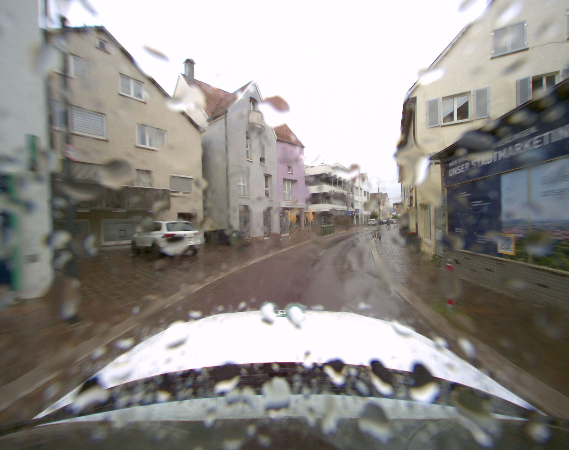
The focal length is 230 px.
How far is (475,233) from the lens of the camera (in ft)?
18.9

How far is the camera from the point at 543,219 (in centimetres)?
405

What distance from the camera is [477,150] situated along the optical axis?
18.3ft

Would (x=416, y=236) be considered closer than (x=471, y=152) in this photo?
No

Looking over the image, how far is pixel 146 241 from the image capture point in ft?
33.4

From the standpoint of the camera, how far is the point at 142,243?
10.4 metres

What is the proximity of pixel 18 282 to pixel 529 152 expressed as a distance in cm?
980

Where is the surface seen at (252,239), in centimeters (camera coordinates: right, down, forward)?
(-262, 115, 1798)

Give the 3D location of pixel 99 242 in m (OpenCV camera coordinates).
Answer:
(-9.93, 0.95, 11.99)

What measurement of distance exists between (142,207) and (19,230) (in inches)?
333

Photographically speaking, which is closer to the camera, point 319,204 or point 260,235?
point 260,235

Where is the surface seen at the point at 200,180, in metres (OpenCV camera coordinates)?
(-6.17, -3.23, 16.46)

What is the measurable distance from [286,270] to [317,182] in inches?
1543

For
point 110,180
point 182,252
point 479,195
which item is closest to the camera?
point 479,195

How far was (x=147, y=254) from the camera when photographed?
10558mm

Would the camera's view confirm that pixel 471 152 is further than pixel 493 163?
Yes

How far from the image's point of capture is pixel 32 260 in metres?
4.52

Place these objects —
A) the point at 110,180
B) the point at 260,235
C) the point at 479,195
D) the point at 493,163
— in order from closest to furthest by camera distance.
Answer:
the point at 493,163
the point at 479,195
the point at 110,180
the point at 260,235

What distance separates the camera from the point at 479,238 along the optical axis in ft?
18.5

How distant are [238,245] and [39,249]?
10.5m

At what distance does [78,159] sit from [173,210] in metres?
12.2

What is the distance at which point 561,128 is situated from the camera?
3.67 metres

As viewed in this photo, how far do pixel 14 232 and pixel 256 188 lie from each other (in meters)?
14.7
